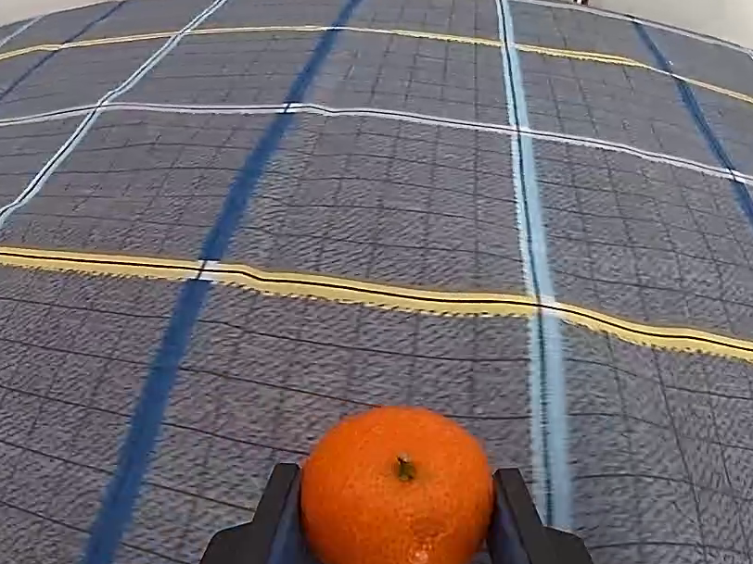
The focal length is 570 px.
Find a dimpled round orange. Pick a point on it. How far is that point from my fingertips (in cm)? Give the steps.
Where the fingertips would meet: pixel (400, 494), depth ≈ 12.9 cm
Dimpled round orange: pixel (397, 497), depth ≈ 9.7 cm
Forward = object depth - fingertip depth = 9.7 - 12.9 = -3.2 cm
Right of the fingertips ≈ -0.1 cm
Down from the fingertips ≈ -0.8 cm
Distance = sqrt(forward^2 + right^2 + down^2) = sqrt((-3.2)^2 + (-0.1)^2 + (-0.8)^2) = 3.3 cm
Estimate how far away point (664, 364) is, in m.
0.153
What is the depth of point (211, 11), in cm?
34.3
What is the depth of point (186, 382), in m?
0.146
